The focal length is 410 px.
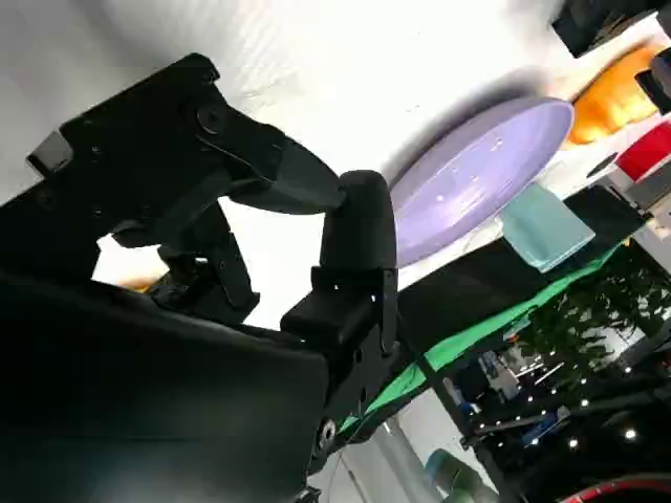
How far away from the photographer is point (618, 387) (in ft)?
14.589

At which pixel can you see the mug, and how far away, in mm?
[544,226], 492 mm

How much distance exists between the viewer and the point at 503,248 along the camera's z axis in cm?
101.7

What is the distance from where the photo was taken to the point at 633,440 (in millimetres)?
4241

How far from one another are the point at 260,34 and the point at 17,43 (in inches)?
2.81

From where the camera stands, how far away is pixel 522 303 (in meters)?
0.975

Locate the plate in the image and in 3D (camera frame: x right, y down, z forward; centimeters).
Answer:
[481,173], at (13.2, -7.4, 37.2)

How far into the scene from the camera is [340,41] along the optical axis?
6.48 inches

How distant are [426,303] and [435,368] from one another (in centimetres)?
22.2

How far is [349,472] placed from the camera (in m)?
1.664

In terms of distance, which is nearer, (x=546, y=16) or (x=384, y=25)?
(x=384, y=25)

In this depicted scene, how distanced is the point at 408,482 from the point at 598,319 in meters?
3.164

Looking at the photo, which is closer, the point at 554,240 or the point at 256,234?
the point at 256,234

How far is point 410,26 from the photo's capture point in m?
0.179

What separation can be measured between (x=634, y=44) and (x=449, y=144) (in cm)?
21.4

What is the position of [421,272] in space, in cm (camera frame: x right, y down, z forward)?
(12.4, 2.6, 59.4)

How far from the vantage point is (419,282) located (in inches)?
37.80

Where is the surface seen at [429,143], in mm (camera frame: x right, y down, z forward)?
(63, -76, 277)

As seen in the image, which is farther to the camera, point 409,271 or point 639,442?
point 639,442
